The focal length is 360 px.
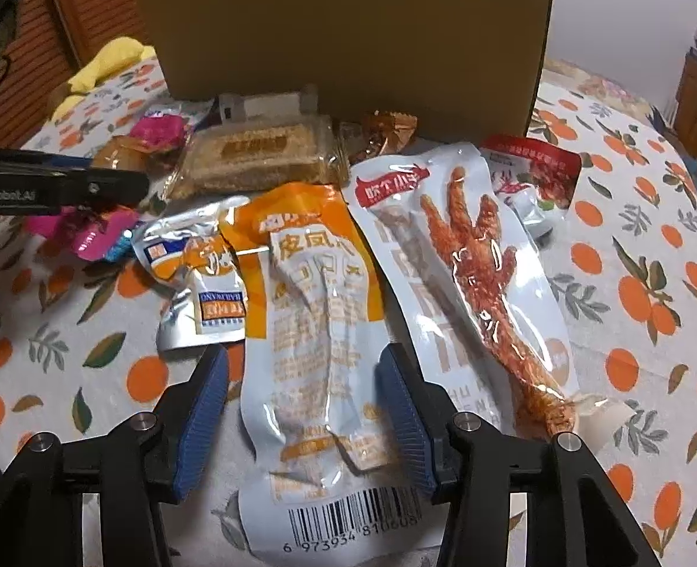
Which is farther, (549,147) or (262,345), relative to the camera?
(549,147)

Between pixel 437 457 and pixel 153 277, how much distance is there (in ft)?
0.495

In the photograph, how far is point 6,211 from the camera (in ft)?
0.310

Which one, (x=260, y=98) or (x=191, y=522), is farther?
(x=260, y=98)

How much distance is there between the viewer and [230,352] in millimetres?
136

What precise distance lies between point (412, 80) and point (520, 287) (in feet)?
0.433

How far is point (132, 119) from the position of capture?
0.874 feet

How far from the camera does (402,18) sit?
153mm

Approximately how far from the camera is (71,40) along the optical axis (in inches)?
19.93

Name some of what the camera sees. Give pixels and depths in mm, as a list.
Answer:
- red pouch (541,170): 162 mm
- small silver pack (196,276): 139 mm
- long chicken-claw pack (483,269): 137 mm
- orange-and-white vacuum pack (313,316): 126 mm

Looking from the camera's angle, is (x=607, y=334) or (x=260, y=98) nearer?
(x=607, y=334)

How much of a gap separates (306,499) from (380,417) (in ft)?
0.106

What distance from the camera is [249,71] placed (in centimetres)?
22.4

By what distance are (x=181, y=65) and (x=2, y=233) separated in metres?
0.210

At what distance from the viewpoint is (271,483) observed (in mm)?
91

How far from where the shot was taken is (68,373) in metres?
0.127

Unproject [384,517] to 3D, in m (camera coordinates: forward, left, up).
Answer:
(0.092, -0.013, -0.070)

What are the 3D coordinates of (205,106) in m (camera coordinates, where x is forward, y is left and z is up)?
(0.239, 0.108, 0.137)
